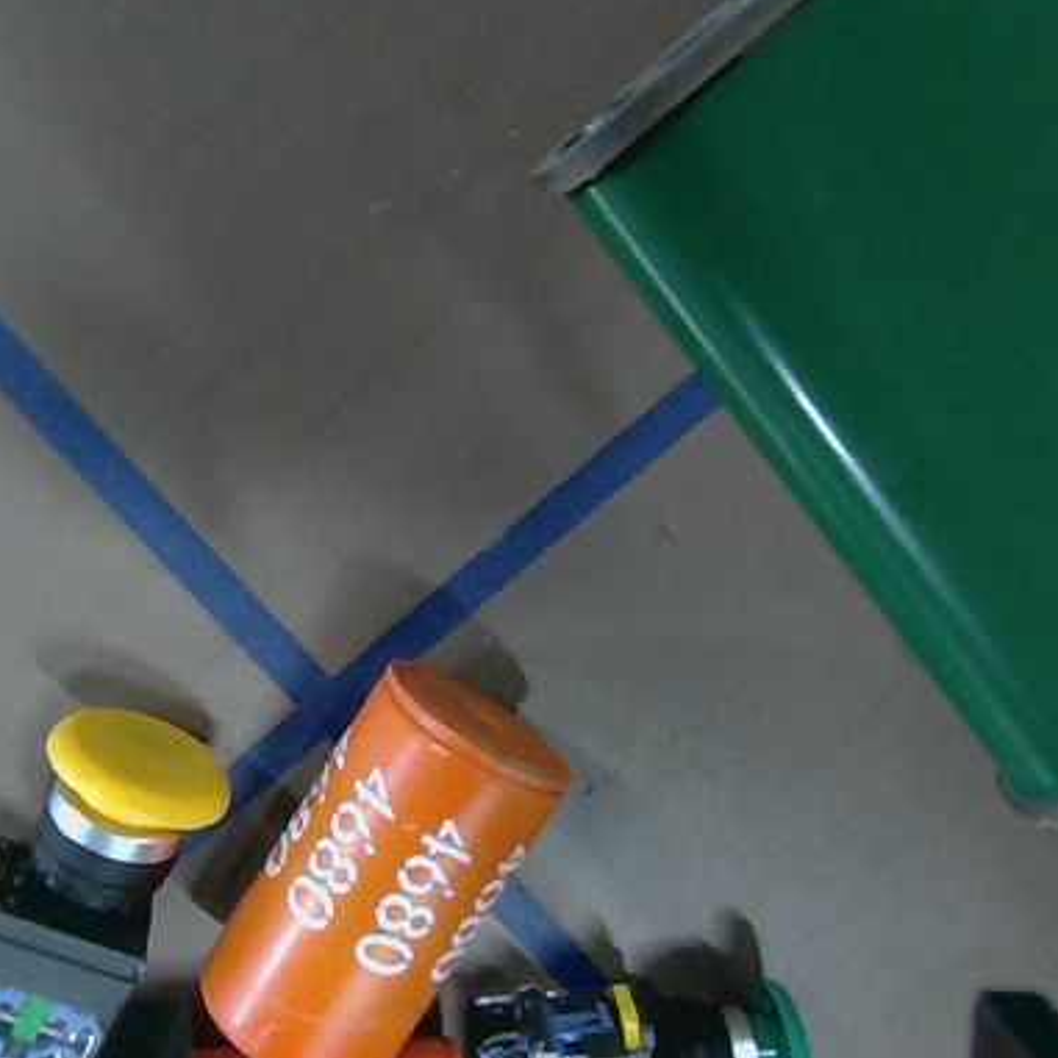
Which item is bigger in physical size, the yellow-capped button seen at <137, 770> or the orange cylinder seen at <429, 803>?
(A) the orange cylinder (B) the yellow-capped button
(A)

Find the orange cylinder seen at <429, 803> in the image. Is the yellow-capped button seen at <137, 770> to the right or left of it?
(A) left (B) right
(A)

